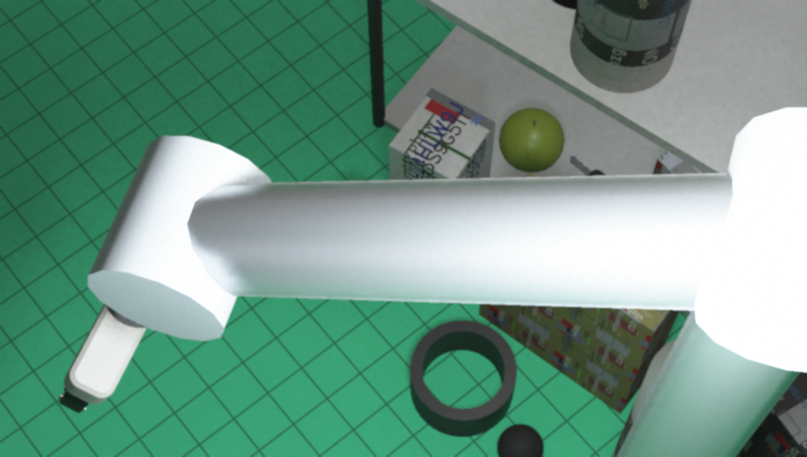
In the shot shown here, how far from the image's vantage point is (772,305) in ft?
1.828

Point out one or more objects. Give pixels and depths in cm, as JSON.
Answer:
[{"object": "ball", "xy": [520, 442], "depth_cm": 126.1}]

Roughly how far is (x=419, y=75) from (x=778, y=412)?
0.541m

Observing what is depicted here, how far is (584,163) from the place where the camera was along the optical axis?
4.671 ft

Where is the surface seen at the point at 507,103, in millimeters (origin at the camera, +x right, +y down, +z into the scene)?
(108, -130, 1456)

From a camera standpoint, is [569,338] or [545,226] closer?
[545,226]

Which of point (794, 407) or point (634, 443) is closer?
point (634, 443)

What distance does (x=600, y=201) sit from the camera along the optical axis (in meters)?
0.613

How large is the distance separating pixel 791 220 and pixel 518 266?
0.128m

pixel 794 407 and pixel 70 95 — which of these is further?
pixel 70 95

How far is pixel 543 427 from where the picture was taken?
51.63 inches

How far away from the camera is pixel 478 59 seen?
4.857 feet

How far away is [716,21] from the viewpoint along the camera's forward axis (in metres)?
1.198

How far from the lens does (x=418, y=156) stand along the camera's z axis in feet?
4.006

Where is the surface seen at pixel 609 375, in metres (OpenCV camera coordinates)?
(0.186, 0.132, 1.263)

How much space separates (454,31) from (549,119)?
0.583ft

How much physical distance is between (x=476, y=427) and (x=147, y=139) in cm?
46.2

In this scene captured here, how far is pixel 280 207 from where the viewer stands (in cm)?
70.1
